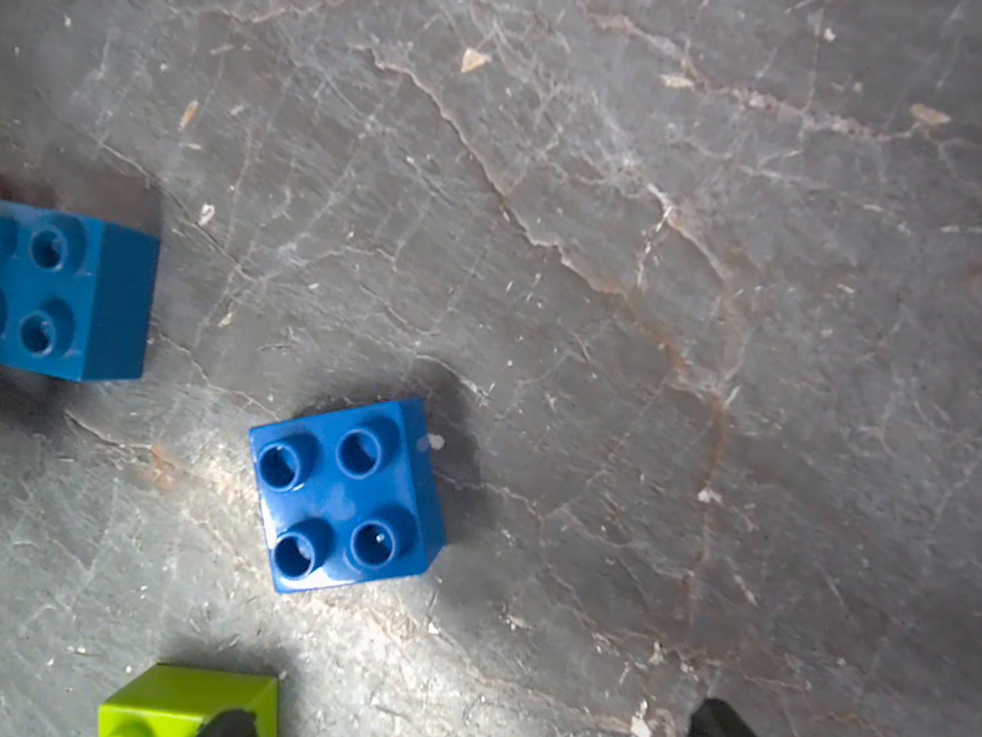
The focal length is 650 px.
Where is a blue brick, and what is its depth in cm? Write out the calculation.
Position in the image: (55, 301)
Opposite edges: (37, 371), (67, 213)
Size in pixels = √((67 − 37)² + (371 − 213)²) = 161 px
True size ≈ 3.2 cm
Depth = focal length × true size ÷ size in pixels = 650 × 3.2 ÷ 161 = 12.9 cm
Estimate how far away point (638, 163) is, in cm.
13.1
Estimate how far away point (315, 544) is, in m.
0.12
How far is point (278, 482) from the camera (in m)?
0.12
